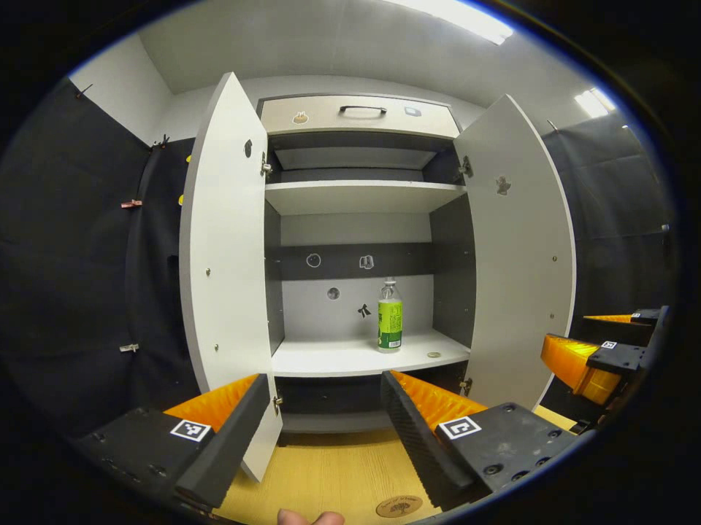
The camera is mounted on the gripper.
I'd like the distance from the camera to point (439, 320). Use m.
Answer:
roughly 0.683 metres
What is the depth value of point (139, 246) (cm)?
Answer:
roughly 66.0 centimetres
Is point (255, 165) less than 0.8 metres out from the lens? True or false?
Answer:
true
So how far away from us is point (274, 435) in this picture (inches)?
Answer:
roughly 13.3 inches
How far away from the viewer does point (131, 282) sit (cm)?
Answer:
roughly 60.8 centimetres
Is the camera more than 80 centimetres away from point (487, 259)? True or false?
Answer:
false
